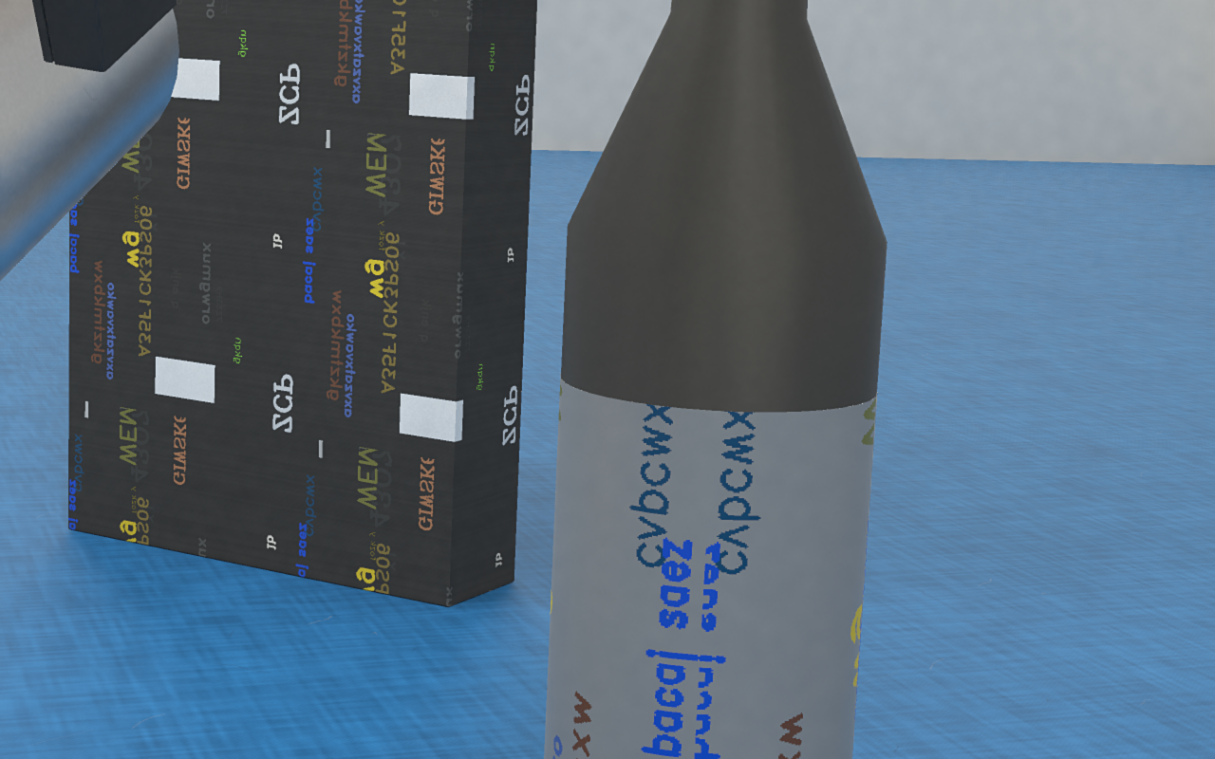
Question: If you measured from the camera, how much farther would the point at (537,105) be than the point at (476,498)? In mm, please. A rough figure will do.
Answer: around 2851 millimetres

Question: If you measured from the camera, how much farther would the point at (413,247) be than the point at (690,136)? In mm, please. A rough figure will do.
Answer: around 361 millimetres

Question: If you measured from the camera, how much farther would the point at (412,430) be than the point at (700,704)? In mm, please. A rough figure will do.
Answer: around 363 millimetres

